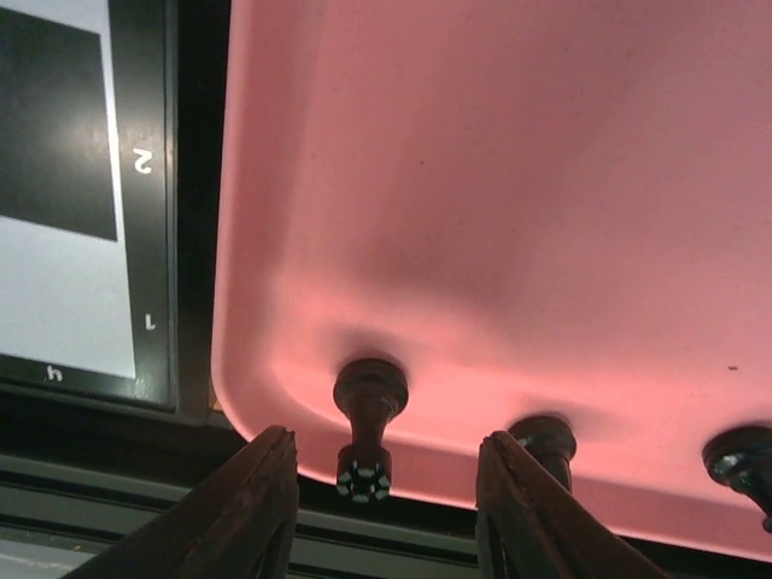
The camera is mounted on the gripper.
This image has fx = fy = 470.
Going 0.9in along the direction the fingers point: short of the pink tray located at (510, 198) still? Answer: No
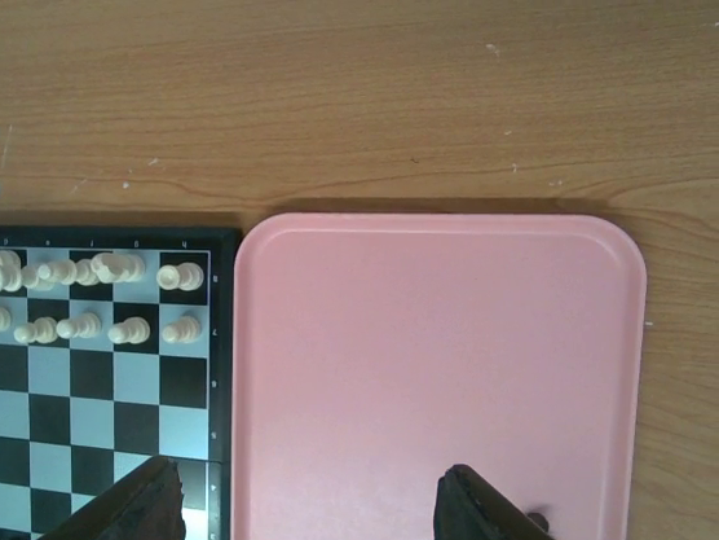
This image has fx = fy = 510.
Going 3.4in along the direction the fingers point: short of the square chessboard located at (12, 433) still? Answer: Yes
